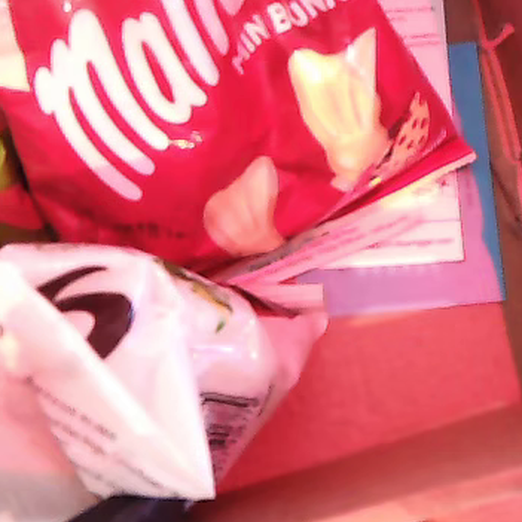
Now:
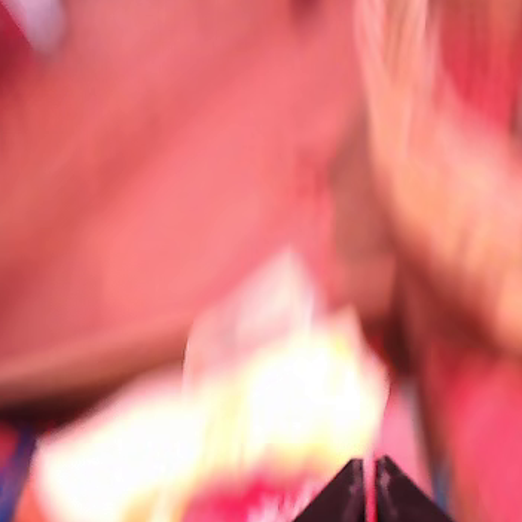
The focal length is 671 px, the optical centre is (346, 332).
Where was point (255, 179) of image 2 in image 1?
out of view
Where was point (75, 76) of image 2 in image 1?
out of view
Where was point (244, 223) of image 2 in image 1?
out of view
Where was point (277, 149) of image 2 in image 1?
out of view
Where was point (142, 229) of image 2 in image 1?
out of view
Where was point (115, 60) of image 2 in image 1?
out of view
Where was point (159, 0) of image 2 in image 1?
out of view
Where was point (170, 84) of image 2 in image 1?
out of view
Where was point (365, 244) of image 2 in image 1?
out of view
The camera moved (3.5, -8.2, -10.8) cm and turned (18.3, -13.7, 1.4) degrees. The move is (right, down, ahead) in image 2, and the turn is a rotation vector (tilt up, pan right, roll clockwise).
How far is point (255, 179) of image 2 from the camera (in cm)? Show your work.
In image 1: out of view, so can't triangulate
Estimated depth ≈ 38.0 cm
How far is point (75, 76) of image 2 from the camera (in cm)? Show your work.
In image 1: out of view, so can't triangulate
Estimated depth ≈ 42.8 cm
